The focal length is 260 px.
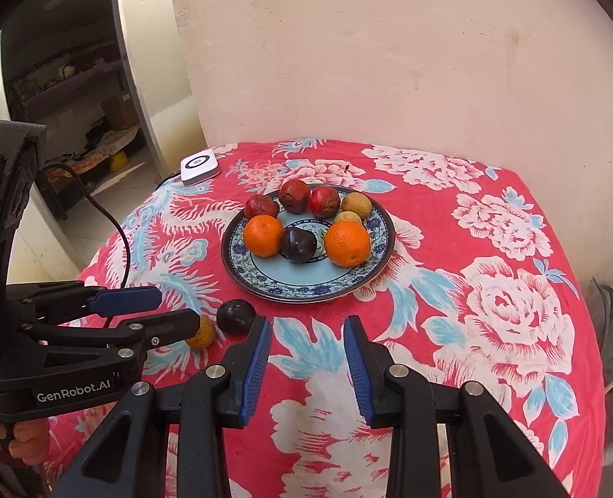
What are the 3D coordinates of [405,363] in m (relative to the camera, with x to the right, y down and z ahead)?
(0.062, 0.071, 0.139)

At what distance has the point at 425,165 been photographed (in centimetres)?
31.4

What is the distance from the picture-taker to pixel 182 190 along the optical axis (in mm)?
333

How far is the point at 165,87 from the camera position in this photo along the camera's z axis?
3.625 ft

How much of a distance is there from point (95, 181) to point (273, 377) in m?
3.126

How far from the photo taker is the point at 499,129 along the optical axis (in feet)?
0.888

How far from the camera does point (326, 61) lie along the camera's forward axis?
0.292 metres

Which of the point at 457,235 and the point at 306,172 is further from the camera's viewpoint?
the point at 306,172

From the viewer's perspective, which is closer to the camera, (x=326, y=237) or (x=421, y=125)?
(x=326, y=237)

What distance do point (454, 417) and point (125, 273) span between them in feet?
0.940

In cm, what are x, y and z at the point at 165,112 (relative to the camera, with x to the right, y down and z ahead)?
(-82.6, -80.7, 118.3)

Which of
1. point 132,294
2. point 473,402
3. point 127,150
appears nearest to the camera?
point 473,402

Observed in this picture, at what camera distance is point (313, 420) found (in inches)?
4.79

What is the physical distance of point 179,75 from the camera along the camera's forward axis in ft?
3.794

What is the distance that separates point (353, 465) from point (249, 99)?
0.462 meters

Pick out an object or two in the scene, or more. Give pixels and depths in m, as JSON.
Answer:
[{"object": "dark plum", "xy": [299, 245], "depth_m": 0.193}, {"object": "yellow-brown fruit", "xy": [203, 334], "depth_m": 0.153}, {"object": "red floral cloth", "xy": [495, 310], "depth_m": 0.152}, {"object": "blue-patterned plate", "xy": [304, 283], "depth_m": 0.191}]

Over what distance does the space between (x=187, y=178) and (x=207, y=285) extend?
0.201 meters

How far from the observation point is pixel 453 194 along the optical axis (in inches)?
10.27
